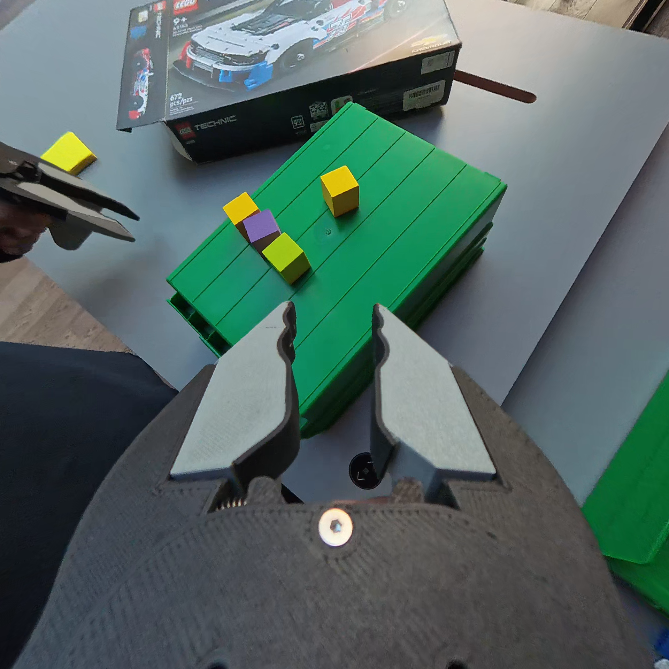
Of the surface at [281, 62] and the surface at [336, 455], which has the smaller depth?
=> the surface at [336, 455]
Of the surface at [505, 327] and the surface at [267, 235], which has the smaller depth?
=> the surface at [267, 235]
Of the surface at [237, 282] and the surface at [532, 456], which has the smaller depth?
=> the surface at [532, 456]
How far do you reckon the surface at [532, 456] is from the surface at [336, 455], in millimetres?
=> 257 millimetres
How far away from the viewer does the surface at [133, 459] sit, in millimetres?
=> 65 millimetres
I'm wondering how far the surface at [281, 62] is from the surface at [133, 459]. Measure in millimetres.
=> 497 millimetres
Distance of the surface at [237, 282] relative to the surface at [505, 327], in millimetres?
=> 285 millimetres
